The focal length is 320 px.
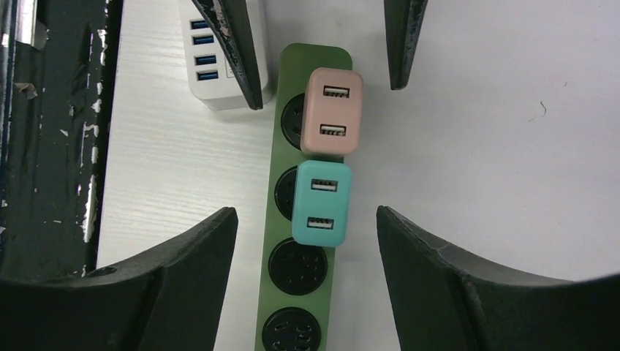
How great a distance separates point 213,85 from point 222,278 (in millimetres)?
118

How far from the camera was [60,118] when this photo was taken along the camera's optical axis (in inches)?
8.51

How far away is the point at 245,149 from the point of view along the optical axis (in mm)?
222

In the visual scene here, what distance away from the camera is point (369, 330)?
22.9 centimetres

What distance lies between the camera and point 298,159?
194 millimetres

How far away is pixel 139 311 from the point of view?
0.064 metres

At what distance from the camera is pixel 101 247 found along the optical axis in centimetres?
22.1

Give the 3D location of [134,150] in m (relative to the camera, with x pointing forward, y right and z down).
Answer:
(0.220, -0.121, -0.018)

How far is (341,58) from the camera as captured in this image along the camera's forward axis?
19.4 centimetres

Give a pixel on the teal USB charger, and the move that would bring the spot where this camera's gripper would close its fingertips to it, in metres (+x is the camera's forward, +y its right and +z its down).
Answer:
[322,201], offset (-0.002, 0.008, -0.005)

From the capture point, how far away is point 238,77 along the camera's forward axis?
0.459 ft

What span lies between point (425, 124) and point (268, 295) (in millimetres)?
158

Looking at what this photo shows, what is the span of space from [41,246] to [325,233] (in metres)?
0.207

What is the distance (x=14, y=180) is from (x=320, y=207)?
0.718 feet

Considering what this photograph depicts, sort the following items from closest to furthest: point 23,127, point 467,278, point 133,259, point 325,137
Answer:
point 467,278
point 133,259
point 325,137
point 23,127

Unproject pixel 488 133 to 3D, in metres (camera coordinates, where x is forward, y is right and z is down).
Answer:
(0.228, 0.131, -0.031)

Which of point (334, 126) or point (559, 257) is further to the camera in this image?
point (559, 257)

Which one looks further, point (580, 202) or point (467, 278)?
point (580, 202)
